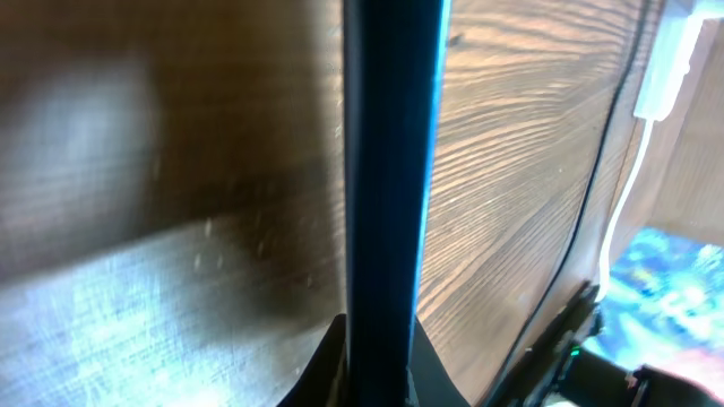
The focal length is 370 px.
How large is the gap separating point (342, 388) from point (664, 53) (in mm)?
470

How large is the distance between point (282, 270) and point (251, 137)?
4.9 cm

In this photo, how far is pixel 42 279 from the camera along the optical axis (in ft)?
0.27

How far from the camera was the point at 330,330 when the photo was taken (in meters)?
0.08

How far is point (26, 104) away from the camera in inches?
2.83

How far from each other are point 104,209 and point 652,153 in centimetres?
70.7

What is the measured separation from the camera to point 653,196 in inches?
28.73

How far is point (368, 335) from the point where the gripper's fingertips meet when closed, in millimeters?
34

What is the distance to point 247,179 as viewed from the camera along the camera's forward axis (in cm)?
10.9

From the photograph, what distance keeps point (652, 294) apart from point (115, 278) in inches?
41.72

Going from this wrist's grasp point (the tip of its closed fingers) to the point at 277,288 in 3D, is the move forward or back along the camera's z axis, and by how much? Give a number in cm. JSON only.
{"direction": "forward", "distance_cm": 3.5}

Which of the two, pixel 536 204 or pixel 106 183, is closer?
pixel 106 183

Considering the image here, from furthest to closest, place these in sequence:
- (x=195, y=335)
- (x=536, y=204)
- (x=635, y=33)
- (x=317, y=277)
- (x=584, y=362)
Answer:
(x=584, y=362), (x=635, y=33), (x=536, y=204), (x=317, y=277), (x=195, y=335)

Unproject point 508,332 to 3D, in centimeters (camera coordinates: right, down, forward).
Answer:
(13.6, 12.0, 34.2)

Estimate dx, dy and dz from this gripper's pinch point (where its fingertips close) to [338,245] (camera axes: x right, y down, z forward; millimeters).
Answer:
(-9, -17, 50)

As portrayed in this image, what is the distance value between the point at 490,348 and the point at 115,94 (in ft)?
1.07

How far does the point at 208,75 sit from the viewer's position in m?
0.09

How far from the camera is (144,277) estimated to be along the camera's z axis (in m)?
0.10

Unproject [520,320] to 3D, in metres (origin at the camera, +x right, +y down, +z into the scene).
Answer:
(0.154, 0.113, 0.356)

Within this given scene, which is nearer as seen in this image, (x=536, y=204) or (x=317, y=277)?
(x=317, y=277)

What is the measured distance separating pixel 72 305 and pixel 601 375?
45.6 centimetres

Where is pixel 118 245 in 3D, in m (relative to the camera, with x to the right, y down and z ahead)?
(-0.061, 0.010, 0.091)

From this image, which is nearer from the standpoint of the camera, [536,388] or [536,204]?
[536,204]

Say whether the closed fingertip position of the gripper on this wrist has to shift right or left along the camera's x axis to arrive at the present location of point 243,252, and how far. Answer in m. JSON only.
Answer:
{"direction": "left", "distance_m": 0.037}

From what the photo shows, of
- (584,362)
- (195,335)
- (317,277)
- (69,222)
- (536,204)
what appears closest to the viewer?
(69,222)

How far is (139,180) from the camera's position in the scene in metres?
0.09

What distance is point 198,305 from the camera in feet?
0.36
